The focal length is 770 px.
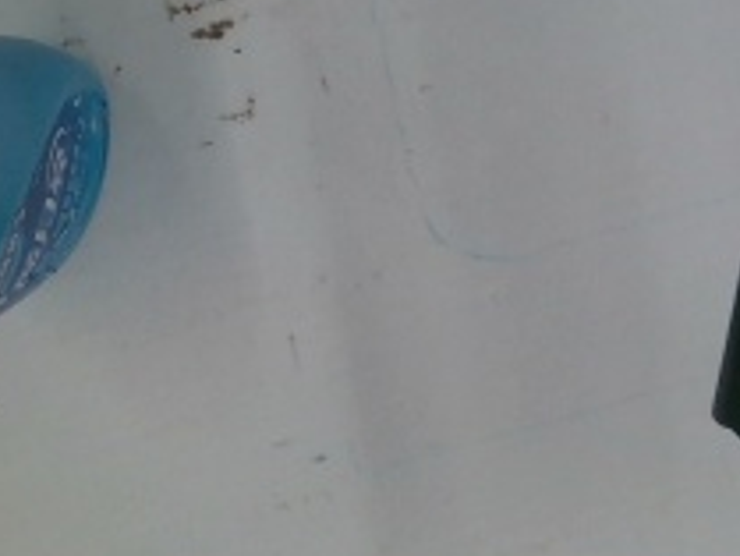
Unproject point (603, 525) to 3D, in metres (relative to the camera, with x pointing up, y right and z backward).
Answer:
(-0.105, 0.098, -0.351)

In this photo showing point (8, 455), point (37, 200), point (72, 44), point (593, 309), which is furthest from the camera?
point (593, 309)

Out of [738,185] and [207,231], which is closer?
[207,231]

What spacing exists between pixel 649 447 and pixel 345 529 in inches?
5.25

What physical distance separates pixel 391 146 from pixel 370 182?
0.016m

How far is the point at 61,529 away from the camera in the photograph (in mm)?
310

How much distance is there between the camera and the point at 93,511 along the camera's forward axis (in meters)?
0.311

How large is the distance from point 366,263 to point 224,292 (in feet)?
0.190

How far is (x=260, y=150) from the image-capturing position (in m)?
0.297

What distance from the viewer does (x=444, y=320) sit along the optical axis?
32.2 centimetres

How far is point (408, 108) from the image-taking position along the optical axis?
0.304 metres

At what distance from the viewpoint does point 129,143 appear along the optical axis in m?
0.287

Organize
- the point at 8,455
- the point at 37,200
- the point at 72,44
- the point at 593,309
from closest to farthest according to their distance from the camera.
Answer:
the point at 37,200 < the point at 72,44 < the point at 8,455 < the point at 593,309

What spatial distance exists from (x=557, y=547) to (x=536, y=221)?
141 millimetres

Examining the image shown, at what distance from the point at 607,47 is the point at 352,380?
168 mm

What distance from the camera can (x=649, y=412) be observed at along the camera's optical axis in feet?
1.131

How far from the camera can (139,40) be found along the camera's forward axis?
281mm

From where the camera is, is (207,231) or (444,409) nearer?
(207,231)

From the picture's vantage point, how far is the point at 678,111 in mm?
323

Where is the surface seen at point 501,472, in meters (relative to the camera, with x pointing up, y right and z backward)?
(-0.081, 0.053, -0.338)

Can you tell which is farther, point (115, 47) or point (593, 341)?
point (593, 341)

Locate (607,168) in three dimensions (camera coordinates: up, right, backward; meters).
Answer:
(0.045, 0.094, -0.322)

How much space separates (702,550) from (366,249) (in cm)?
19.9
